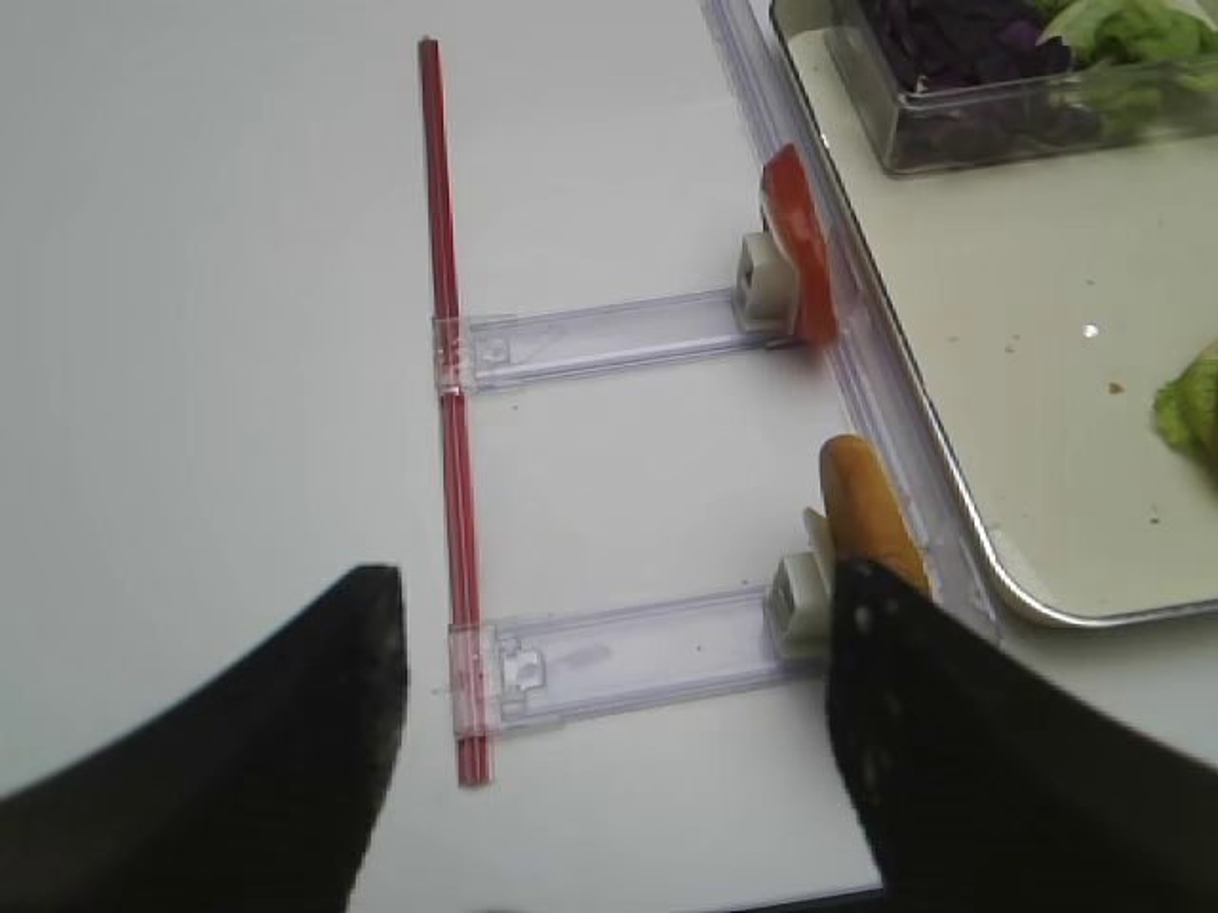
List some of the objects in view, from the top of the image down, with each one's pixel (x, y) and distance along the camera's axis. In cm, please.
1. purple lettuce: [927, 44]; 46.2 cm
2. clear plastic container: [908, 132]; 43.2 cm
3. orange plastic handle: [788, 206]; 36.2 cm
4. white plastic block: [764, 297]; 38.4 cm
5. metal tray: [1038, 310]; 40.4 cm
6. orange plastic handle: [863, 508]; 26.0 cm
7. red rod: [472, 754]; 31.5 cm

